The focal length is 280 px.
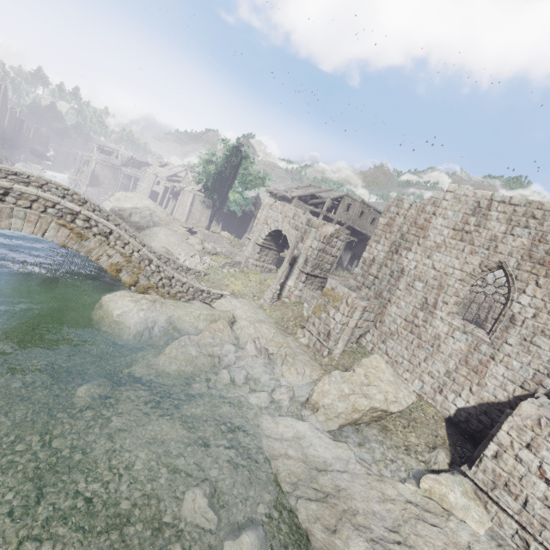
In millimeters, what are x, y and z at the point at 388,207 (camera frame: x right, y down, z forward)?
(6456, -3854, 15711)

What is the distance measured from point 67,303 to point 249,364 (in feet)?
30.1

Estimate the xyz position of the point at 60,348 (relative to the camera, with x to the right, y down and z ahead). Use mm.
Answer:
(-8065, 2764, 10344)

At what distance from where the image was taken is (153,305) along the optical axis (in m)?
13.5

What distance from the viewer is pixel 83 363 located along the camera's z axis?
33.0 ft

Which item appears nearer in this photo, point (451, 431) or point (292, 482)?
point (292, 482)

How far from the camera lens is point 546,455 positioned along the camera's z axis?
7.71 meters

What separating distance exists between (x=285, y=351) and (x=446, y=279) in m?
8.48

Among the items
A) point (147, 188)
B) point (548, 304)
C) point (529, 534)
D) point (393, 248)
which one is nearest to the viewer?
point (529, 534)

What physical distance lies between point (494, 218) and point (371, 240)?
568cm

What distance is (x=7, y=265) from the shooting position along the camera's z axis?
1444 cm

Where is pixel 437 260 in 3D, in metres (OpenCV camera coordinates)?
(8.05, -0.70, 13.59)

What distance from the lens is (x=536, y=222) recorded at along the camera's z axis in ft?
36.3

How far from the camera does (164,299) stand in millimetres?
14781

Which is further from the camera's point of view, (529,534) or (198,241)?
(198,241)

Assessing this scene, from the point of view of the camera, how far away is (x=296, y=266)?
1950cm

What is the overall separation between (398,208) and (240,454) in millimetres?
13893

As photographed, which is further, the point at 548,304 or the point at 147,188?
the point at 147,188

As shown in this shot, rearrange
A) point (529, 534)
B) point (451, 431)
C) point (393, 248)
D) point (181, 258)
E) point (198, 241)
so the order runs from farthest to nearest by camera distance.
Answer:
point (198, 241) > point (181, 258) > point (393, 248) > point (451, 431) > point (529, 534)

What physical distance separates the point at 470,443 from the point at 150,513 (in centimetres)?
1166

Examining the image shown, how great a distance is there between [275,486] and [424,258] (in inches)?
474

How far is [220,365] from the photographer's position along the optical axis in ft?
39.4

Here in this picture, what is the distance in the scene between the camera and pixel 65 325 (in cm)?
1162
